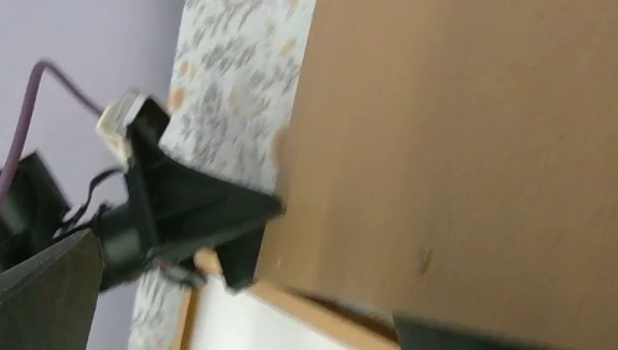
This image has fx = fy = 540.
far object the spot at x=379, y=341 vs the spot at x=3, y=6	the spot at x=3, y=6
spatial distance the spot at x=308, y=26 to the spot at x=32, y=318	15.6 in
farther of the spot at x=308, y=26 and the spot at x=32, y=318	the spot at x=308, y=26
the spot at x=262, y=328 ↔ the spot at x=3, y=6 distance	18.0 in
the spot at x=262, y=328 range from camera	17.5 in
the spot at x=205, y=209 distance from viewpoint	13.0 in
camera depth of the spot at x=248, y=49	20.7 in
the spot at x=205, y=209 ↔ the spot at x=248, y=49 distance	9.6 in
